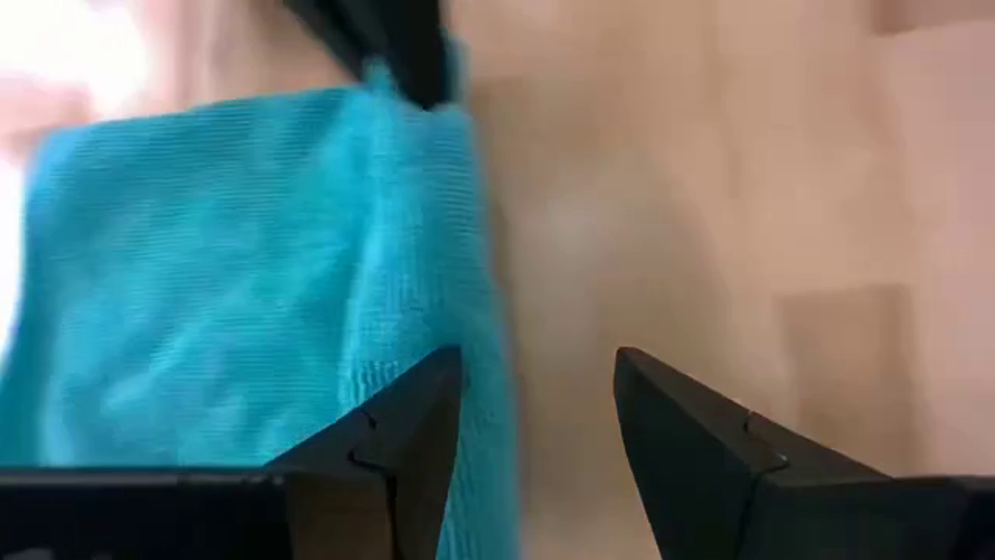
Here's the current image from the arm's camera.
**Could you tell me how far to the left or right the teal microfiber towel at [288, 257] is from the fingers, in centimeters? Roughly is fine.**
7cm to the left

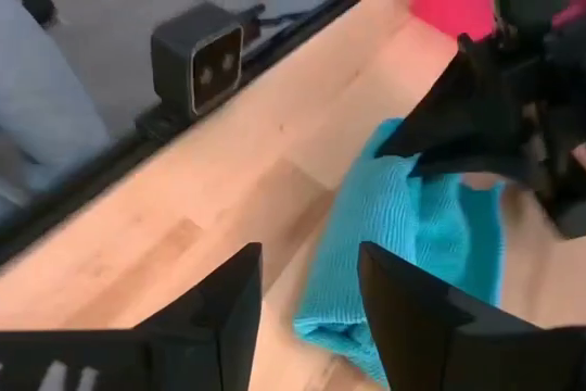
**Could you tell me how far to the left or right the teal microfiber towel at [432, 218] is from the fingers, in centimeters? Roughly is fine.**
7cm to the right

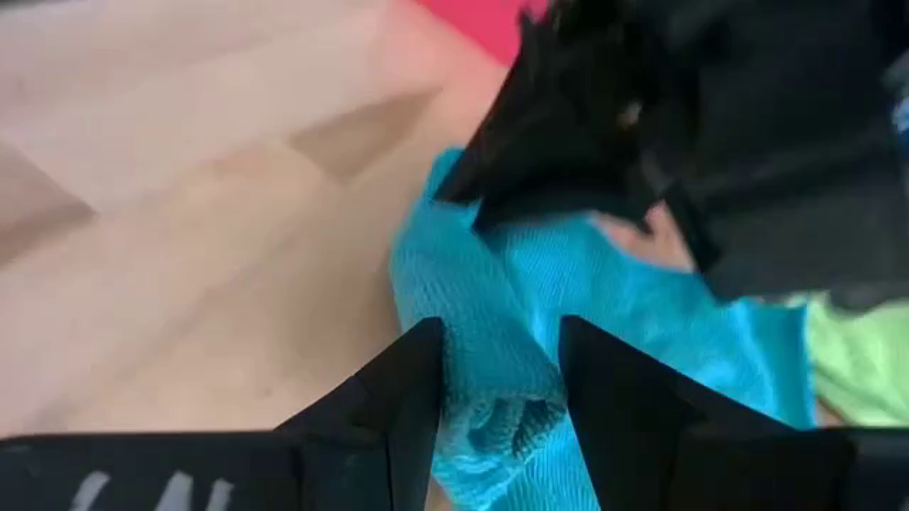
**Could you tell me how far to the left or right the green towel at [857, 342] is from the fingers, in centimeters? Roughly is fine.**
23cm to the right

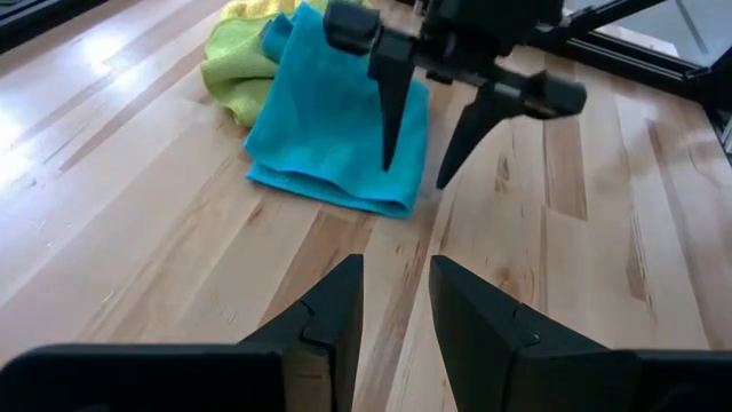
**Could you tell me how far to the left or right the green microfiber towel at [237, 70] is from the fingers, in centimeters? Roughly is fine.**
12cm to the left

